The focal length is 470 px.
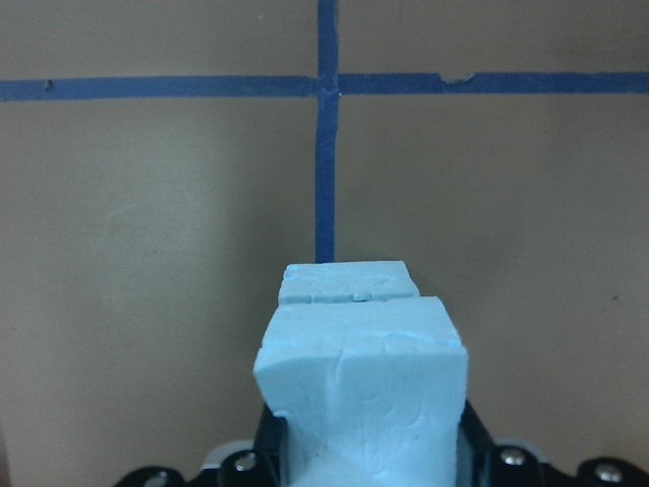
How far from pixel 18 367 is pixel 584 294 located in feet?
1.029

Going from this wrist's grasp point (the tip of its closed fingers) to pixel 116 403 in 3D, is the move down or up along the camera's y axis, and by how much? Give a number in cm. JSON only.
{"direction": "down", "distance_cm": 3.3}

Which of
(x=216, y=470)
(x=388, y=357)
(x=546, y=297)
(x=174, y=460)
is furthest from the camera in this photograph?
(x=174, y=460)

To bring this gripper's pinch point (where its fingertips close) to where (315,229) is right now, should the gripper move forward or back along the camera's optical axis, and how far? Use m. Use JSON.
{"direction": "forward", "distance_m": 0.084}

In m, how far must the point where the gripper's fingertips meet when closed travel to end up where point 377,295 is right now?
0.048

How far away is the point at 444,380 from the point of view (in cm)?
12.6

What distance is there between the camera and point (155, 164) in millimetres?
240

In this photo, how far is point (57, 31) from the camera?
228mm

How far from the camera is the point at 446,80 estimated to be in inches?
8.99

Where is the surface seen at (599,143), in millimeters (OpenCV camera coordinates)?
(135, -50, 232)

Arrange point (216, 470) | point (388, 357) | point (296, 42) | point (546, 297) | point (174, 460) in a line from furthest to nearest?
point (174, 460) → point (546, 297) → point (296, 42) → point (388, 357) → point (216, 470)

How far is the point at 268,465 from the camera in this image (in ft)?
0.354

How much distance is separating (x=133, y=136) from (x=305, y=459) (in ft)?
0.592

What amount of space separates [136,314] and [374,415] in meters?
0.173

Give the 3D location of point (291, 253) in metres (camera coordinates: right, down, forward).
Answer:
(-0.019, 0.004, 0.247)

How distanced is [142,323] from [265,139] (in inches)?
4.74

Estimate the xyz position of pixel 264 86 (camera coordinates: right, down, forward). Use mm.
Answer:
(-31, -78, 231)

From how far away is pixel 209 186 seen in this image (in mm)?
241

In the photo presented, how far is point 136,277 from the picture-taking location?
0.828ft

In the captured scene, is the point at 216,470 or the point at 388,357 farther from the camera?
the point at 388,357

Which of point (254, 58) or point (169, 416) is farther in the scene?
point (169, 416)

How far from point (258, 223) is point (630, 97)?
0.194 meters

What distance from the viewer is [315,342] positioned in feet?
0.452

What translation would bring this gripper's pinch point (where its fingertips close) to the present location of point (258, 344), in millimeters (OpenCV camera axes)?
(-50, -3, 98)

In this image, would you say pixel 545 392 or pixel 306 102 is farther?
pixel 545 392

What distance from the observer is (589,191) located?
23.7 cm

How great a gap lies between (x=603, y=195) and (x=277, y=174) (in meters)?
0.166
